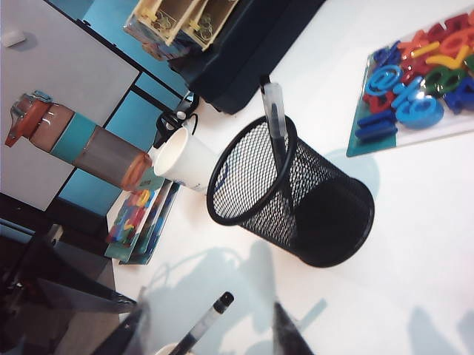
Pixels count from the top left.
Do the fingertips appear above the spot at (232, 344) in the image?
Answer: Yes.
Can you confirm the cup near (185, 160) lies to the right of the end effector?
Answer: no
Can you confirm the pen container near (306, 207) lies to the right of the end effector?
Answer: yes
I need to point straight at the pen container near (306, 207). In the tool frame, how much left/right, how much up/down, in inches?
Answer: Right 2.0 in; down 2.3 in.
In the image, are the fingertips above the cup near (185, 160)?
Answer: No.
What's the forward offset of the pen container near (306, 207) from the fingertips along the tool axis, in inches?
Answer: 5.0 in.
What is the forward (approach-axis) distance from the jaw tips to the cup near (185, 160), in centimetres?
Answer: 29.3 cm.
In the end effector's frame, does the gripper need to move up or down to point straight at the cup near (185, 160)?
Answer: Down.
